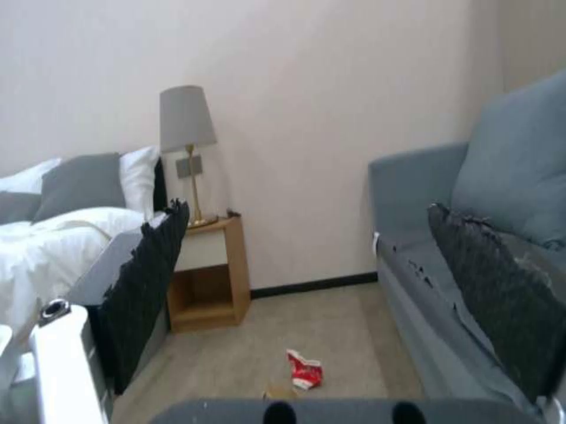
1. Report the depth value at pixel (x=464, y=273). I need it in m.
0.10 m.
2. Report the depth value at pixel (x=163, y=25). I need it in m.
1.79 m.
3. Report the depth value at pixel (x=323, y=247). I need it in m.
1.82 m.
